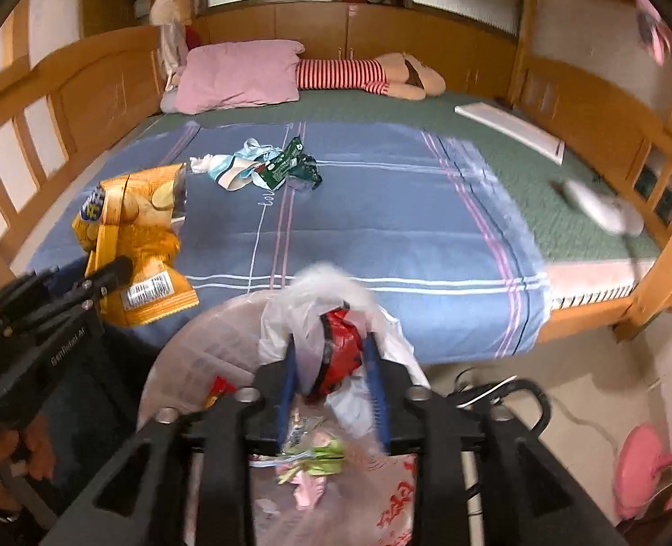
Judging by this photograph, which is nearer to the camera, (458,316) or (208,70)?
(458,316)

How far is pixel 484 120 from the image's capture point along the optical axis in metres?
0.886

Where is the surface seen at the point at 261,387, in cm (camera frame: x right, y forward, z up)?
(-2.6, 8.9, -4.0)

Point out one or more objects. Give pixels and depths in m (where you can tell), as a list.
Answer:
- trash bag (383, 497): 0.184 m
- chip bag (131, 231): 0.155 m
- cable (540, 401)
- red wrapper (338, 344): 0.118 m

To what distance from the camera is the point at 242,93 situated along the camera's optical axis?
81.5 cm

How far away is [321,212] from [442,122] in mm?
681

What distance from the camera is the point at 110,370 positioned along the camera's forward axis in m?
0.242

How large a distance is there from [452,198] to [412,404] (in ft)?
1.580

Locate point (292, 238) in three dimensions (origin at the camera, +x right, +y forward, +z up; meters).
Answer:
(-0.062, 0.390, 0.048)

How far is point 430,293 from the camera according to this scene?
0.342m

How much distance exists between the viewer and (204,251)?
0.369 meters

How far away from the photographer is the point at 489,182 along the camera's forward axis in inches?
20.98

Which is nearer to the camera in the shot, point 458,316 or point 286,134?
point 458,316

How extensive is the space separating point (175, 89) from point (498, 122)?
4.612 feet

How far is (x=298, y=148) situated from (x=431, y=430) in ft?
1.791

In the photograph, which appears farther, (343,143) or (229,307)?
(343,143)

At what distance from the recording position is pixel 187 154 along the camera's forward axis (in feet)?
1.931

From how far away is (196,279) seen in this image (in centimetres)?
33.5
